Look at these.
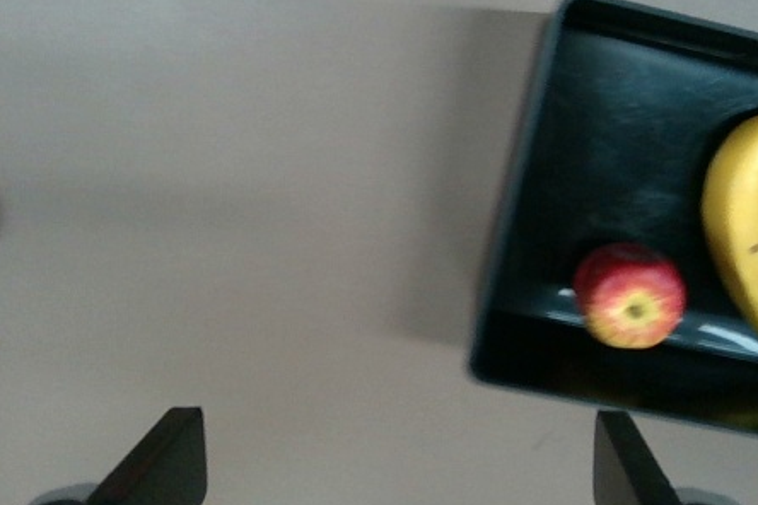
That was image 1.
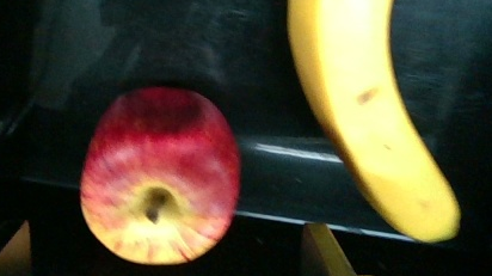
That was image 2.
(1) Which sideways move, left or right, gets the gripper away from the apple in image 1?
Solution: left
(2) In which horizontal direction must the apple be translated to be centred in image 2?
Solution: right
